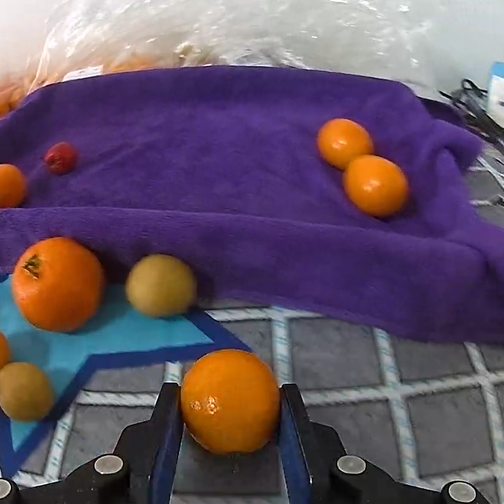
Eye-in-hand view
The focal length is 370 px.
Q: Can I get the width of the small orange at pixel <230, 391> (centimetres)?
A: 2.8 centimetres
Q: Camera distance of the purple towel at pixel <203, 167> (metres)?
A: 0.218 metres
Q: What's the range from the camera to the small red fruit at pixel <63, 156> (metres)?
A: 0.222 metres
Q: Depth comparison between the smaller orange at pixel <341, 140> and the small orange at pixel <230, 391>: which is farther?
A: The smaller orange
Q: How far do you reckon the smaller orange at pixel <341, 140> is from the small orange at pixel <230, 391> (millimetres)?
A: 165 millimetres
